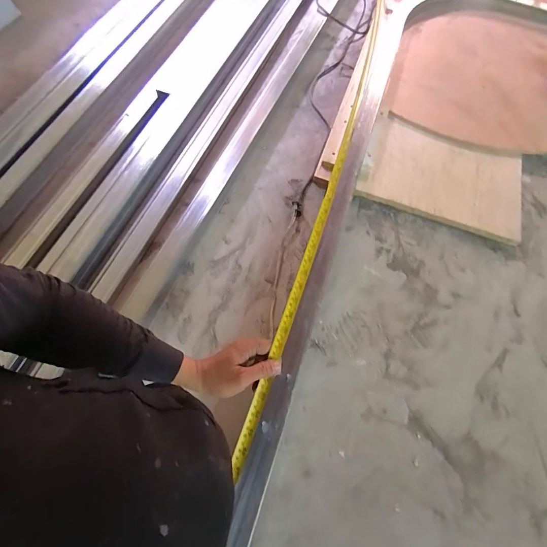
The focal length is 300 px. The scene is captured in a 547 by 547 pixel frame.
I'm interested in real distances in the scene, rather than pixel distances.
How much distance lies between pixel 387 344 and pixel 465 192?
463 millimetres

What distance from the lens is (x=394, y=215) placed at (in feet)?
2.553

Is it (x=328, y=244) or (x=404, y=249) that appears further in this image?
(x=404, y=249)

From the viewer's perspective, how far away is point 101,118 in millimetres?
819

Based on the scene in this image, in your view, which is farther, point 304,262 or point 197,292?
point 197,292

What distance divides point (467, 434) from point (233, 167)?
75.4 centimetres

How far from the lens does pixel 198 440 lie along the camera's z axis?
224 millimetres

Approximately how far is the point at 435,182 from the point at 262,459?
76.8cm

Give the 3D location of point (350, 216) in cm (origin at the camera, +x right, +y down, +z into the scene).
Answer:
(19.6, -14.4, 77.6)

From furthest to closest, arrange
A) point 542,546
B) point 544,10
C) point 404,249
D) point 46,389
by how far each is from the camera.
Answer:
point 544,10
point 404,249
point 542,546
point 46,389

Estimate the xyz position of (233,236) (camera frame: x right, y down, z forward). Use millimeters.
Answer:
(-97, -89, 728)

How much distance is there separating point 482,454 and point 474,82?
3.545ft

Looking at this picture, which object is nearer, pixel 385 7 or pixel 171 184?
pixel 171 184

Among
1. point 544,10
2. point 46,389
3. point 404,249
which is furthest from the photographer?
point 544,10

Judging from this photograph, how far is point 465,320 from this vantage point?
668mm

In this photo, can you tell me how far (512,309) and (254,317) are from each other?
1.936ft

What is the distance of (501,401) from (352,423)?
299mm

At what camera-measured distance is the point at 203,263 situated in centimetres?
69.7

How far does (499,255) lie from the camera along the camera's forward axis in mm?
738

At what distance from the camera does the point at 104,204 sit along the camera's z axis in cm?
69.0

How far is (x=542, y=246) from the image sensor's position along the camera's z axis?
2.447 feet

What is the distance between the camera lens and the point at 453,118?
953mm

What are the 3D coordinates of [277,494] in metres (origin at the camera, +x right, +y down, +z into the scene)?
(0.007, 0.388, 0.532)
